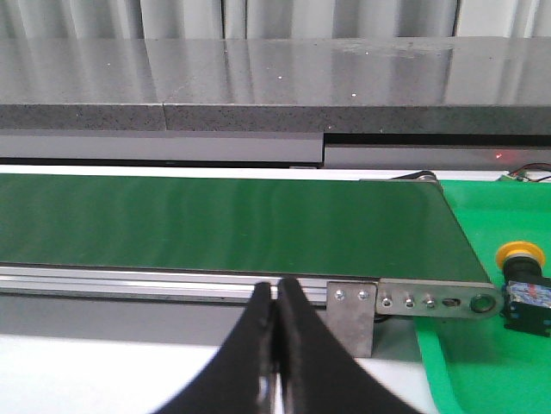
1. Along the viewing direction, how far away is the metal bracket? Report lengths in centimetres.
Roughly 29.5 cm.
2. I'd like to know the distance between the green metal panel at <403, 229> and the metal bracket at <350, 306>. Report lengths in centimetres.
Roughly 8.3 cm.
